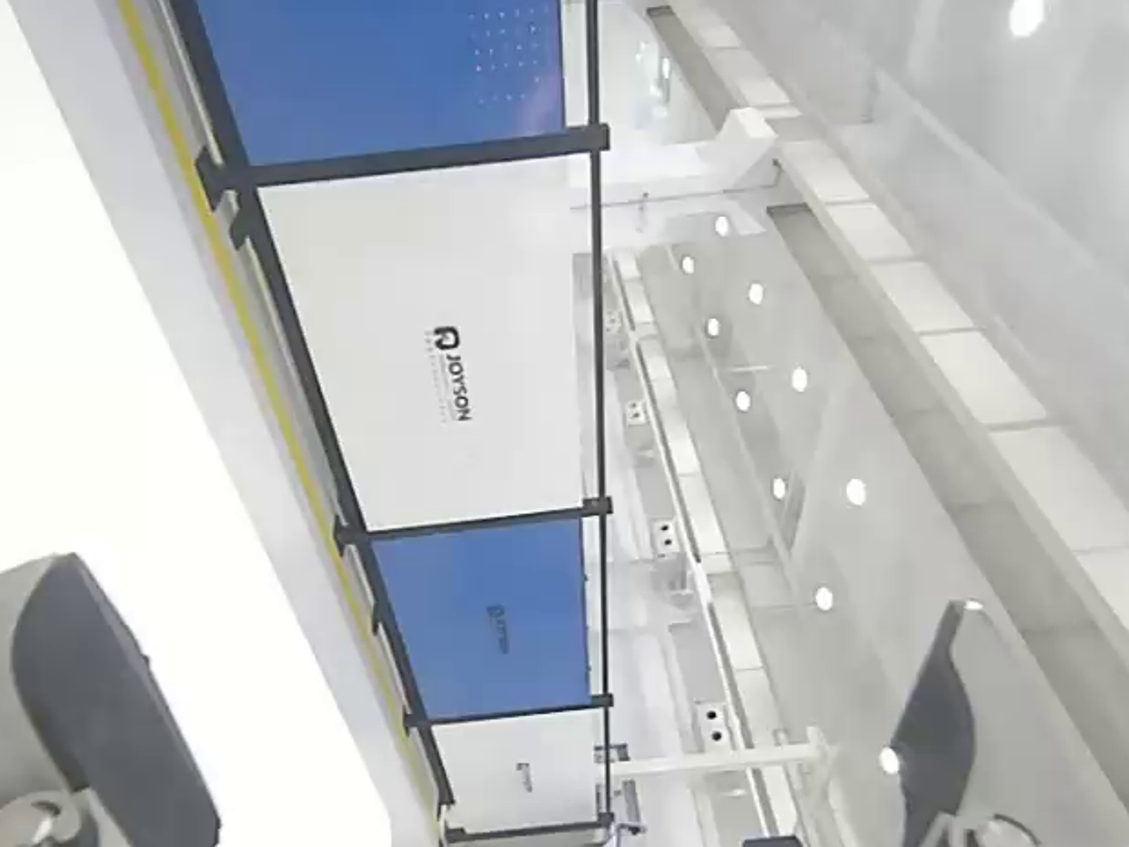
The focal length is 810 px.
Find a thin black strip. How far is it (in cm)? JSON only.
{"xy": [592, 137], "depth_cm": 165.3}
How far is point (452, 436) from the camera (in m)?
2.087
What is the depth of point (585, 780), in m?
3.187
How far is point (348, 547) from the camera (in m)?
2.358
